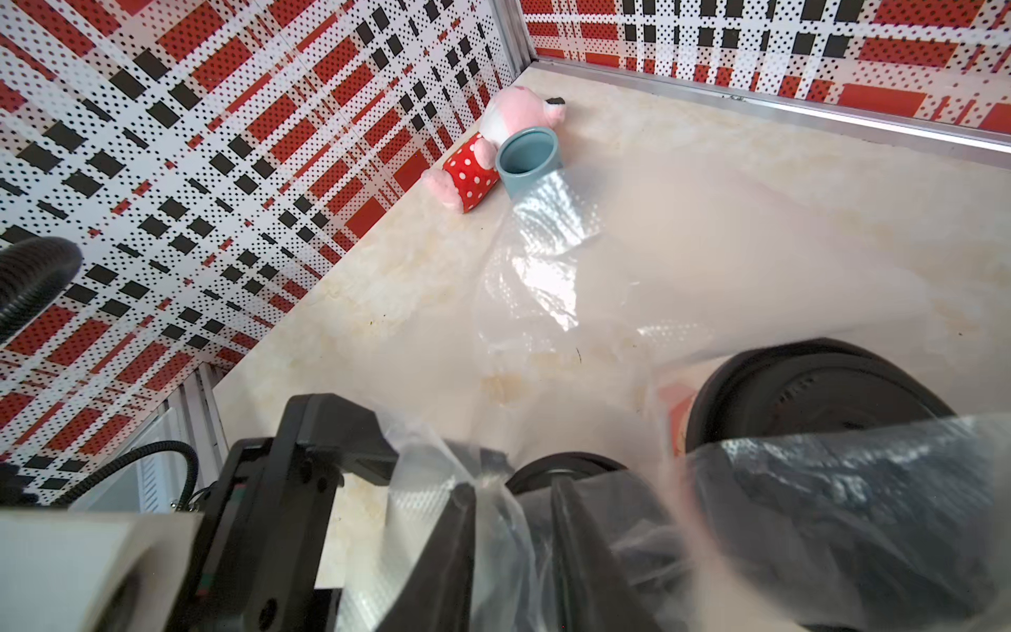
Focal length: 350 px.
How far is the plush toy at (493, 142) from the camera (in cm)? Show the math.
Physical size: about 17.5 cm
Edge pixels: (437, 198), (539, 97)
Apparent size = sqrt((539 - 437)^2 + (198 - 97)^2) = 144 px
Distance = focal length * physical size / apparent size = 350 * 17.5 / 144 = 42.5 cm
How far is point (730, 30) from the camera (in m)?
0.431
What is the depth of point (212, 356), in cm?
56.7
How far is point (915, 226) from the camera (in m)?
0.300
